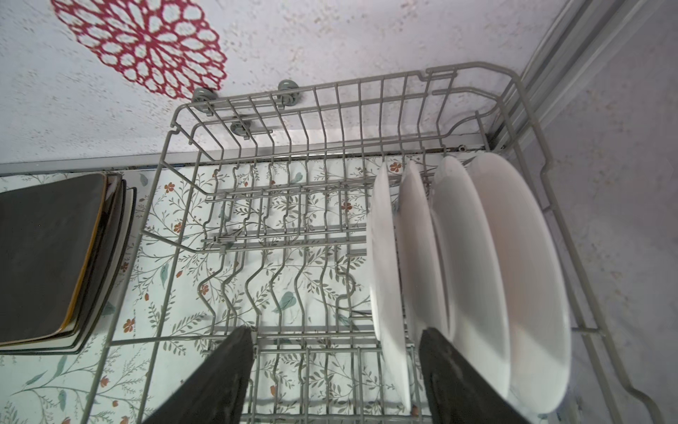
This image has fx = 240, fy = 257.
- Tell me the distance between the camera and the spot at pixel [276, 252].
- 32.5 centimetres
- Which is the far one, the spot at pixel [196, 156] or the spot at pixel [512, 335]?
- the spot at pixel [196, 156]
- the depth at the spot at pixel [232, 208]?
- 35.6 centimetres
- How far off is the spot at pixel [322, 142] from the spot at pixel [512, 335]?
- 32.1 centimetres
- i need the depth for the spot at pixel [383, 284]
- 13.1 centimetres
- Looking at this photo, what's the depth of the spot at pixel [322, 142]?
- 38.0 centimetres
